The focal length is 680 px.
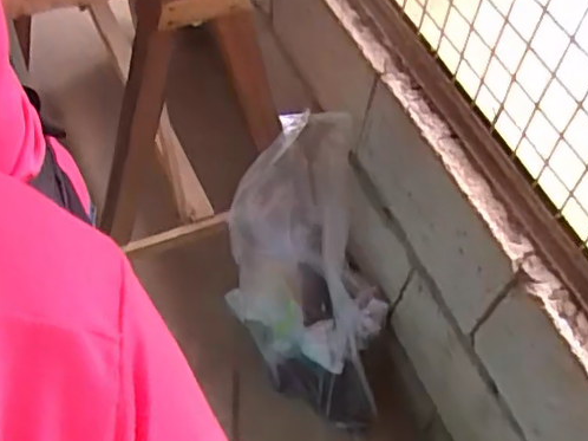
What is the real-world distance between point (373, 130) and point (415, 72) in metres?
0.134

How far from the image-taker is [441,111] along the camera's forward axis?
107.8 cm

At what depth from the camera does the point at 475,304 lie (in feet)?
3.446

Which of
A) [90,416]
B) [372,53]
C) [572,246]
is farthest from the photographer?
[372,53]

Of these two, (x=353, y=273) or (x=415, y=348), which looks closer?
(x=415, y=348)

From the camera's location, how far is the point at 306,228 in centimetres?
143.2

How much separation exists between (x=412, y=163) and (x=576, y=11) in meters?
0.375

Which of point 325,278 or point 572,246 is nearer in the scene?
point 572,246

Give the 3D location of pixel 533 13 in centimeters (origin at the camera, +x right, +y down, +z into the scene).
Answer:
(29.1, -25.0, 88.7)

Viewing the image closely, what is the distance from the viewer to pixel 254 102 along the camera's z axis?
109.3cm

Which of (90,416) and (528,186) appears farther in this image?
(528,186)

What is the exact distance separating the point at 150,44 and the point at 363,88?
0.431 meters

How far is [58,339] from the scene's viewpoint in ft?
0.483

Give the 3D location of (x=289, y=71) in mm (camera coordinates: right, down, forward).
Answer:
(-11, -309, 1471)

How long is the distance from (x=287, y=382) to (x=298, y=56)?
2.144 feet

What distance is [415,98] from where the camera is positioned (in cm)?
110.1

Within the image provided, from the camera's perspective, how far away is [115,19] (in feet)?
4.958

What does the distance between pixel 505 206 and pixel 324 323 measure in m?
0.427

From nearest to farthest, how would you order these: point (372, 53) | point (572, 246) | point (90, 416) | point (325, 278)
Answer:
point (90, 416)
point (572, 246)
point (372, 53)
point (325, 278)

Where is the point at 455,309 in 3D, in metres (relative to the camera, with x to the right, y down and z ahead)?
(0.258, 0.144, 1.111)

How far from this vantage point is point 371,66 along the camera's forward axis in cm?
117.1

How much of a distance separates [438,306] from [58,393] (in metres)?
1.062

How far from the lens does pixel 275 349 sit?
1361mm
